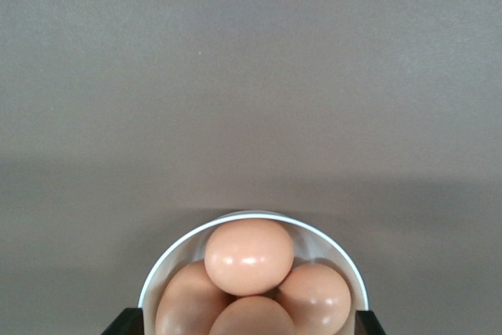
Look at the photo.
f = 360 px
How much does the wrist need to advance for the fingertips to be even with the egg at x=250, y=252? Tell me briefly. About 1.0 centimetres.
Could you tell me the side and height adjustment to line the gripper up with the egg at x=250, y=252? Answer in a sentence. Go 0.1 centimetres left and 2.7 centimetres up.
